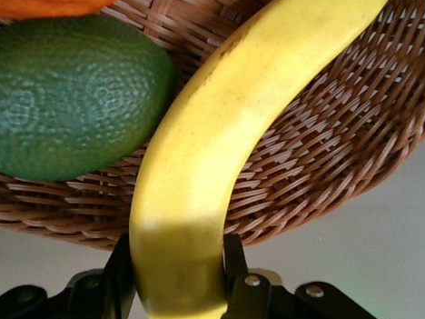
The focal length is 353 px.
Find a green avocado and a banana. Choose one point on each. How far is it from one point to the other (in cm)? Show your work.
Green avocado: at (57, 98), depth: about 11.9 cm
Banana: at (238, 123), depth: about 12.7 cm
Difference in the image plane: about 6.3 cm
Depth difference = 12.7 - 11.9 = 0.8 cm
Distance = sqrt(difference in the image plane^2 + depth difference^2) = sqrt(6.3^2 + 0.8^2) = 6.4 cm
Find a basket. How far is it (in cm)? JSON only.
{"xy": [365, 132], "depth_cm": 16.7}
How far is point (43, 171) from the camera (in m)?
0.129
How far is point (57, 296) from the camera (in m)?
0.117
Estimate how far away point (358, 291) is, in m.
0.335
